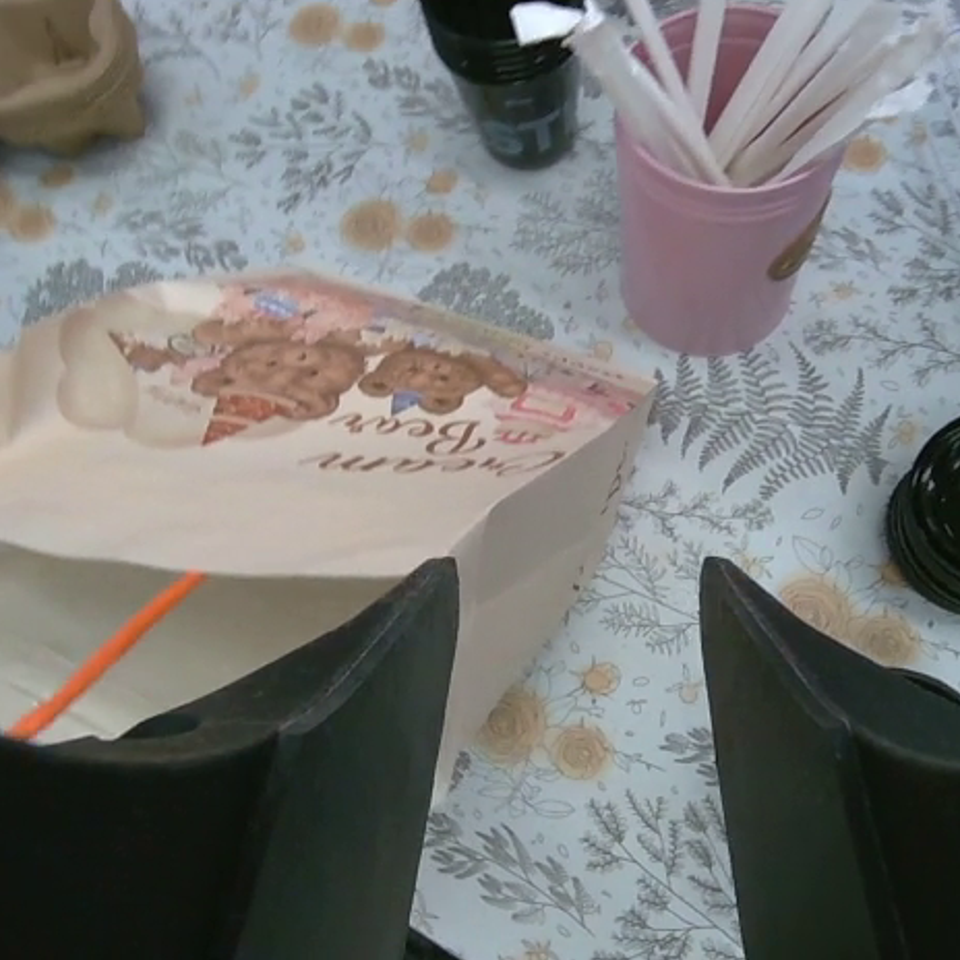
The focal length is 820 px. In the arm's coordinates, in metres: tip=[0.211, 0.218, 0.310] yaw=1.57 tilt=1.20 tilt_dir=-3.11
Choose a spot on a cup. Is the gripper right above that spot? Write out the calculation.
Cup: at (714, 257)
Going straight down, the gripper lands at: (628, 692)
Error right in the picture ≈ 0.048 m
Error up in the picture ≈ 0.191 m
Picture right, in the arm's axes = (cos(yaw), sin(yaw)) = (cos(1.57), sin(1.57)) = (0.001, 1.000)
Picture up, in the arm's axes = (-sin(yaw), cos(yaw)) = (-1.000, 0.001)
Move = error right * picture right + error up * picture up = 0.048 * (0.001, 1.000) + 0.191 * (-1.000, 0.001) = (-0.191, 0.048) m
Target = tip + move = (0.211, 0.218) + (-0.191, 0.048) = (0.020, 0.266) m
Distance to move = sqrt((-0.191)^2 + 0.048^2) = 0.197 m
Lined up (within 0.02 m)? 0.197 >= 0.02, so no
